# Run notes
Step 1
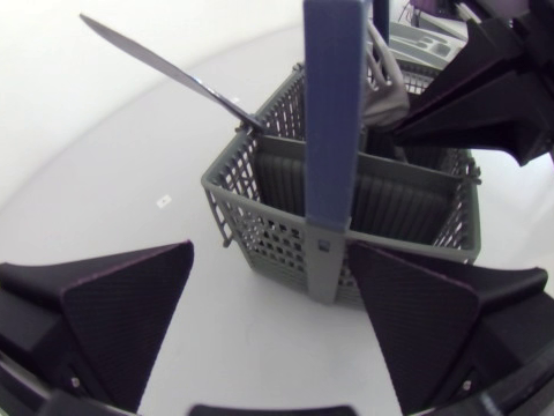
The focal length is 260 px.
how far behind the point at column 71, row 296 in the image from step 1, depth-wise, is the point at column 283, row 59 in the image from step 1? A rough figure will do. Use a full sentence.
The point at column 283, row 59 in the image from step 1 is farther from the camera than the point at column 71, row 296 in the image from step 1 by 49 centimetres.

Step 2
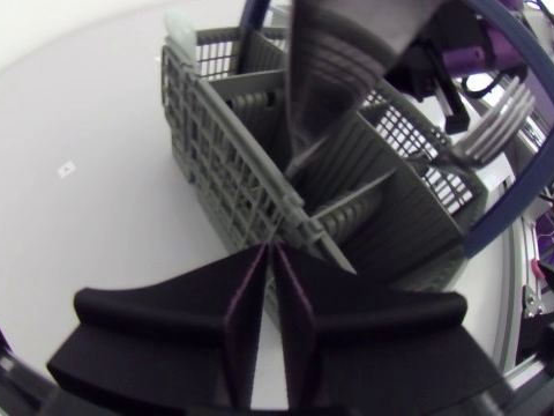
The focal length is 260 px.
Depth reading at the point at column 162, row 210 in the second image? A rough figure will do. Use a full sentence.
Measured from the camera, the point at column 162, row 210 in the second image is 20 centimetres away.

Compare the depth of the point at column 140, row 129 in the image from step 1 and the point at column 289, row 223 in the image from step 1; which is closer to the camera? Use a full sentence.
The nearer to the camera, of the point at column 140, row 129 in the image from step 1 and the point at column 289, row 223 in the image from step 1, is the point at column 289, row 223 in the image from step 1.

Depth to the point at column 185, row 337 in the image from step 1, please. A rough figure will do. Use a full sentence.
Relative to the camera, the point at column 185, row 337 in the image from step 1 sits at a depth of 20 centimetres.

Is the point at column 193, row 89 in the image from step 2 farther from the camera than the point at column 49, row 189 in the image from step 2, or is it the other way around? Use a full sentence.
For the point at column 193, row 89 in the image from step 2 versus the point at column 49, row 189 in the image from step 2, the deeper object is the point at column 49, row 189 in the image from step 2.

